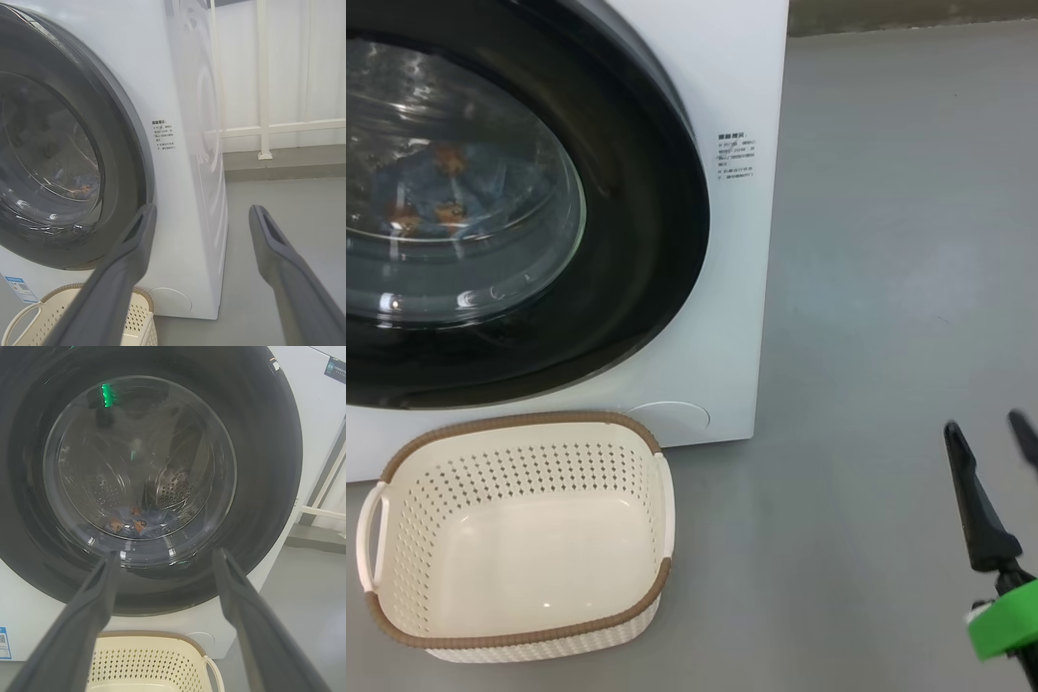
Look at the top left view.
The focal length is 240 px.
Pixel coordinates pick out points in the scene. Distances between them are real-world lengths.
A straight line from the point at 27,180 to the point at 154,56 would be 17.2 inches long.
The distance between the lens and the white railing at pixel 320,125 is 38.3 inches.
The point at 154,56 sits 12.3 inches from the camera.
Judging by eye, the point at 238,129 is 41.3 inches from the camera.
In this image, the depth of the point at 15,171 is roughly 21.9 inches.
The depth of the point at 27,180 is 22.5 inches.
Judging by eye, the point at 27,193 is 21.7 inches from the camera.
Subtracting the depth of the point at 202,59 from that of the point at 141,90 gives -4.8 inches.
